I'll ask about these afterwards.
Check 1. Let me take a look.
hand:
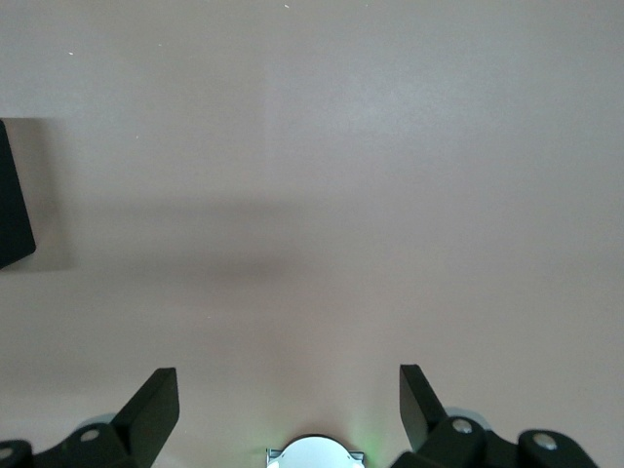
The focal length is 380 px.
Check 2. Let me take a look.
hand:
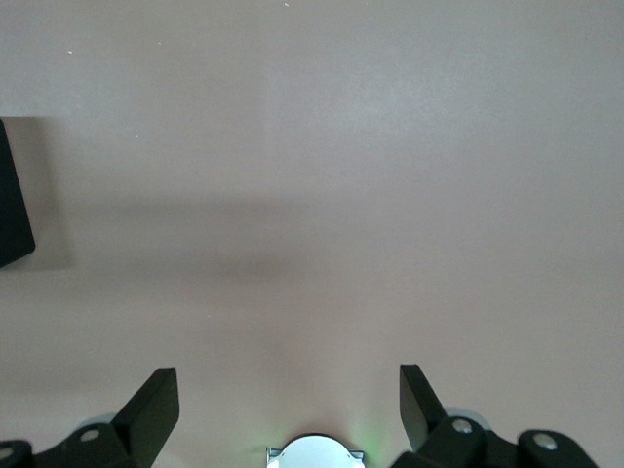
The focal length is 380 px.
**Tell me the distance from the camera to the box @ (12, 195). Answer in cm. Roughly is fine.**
I'd estimate 60cm.

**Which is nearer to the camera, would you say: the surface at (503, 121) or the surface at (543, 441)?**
The surface at (543, 441) is closer.

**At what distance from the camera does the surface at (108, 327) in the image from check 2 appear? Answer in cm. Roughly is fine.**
I'd say 68cm.

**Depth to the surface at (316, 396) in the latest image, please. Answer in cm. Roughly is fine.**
71cm, roughly.

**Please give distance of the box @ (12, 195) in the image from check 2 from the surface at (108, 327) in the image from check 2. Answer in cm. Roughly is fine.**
Roughly 27cm.

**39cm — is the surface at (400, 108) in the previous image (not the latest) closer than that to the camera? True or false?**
False

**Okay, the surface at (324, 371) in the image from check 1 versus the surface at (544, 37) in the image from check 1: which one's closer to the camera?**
The surface at (544, 37) in the image from check 1, I think.

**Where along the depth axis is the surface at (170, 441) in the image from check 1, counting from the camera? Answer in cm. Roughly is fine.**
Estimated at 74cm.

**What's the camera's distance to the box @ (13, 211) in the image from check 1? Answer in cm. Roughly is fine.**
The box @ (13, 211) in the image from check 1 sits about 61cm away.

